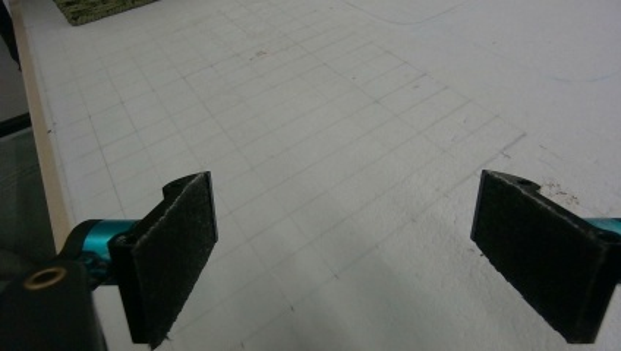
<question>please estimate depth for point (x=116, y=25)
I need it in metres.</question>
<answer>about 0.317 m</answer>
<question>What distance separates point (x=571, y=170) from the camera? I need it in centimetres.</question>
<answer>about 16.9 cm</answer>
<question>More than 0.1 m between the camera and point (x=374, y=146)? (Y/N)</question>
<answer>Y</answer>
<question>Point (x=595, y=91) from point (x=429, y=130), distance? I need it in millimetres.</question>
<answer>about 116 mm</answer>
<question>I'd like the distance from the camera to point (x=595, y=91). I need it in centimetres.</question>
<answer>about 20.5 cm</answer>
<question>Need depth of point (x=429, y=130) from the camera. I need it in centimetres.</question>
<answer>about 19.4 cm</answer>
